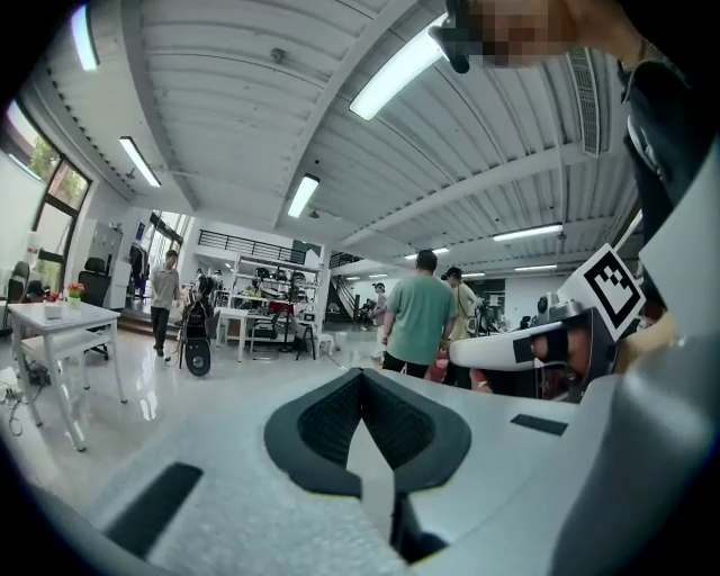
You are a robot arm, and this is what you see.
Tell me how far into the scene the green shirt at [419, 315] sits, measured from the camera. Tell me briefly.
1.34 m or so.
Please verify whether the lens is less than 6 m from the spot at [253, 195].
yes
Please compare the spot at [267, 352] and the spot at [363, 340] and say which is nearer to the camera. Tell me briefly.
It looks like the spot at [267, 352] is nearer.
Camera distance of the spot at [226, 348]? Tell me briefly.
2.64 m from the camera.
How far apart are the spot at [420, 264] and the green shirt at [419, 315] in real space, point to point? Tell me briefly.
Best guess: 0.44 m.
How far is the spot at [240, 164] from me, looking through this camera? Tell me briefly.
1.88 m from the camera.
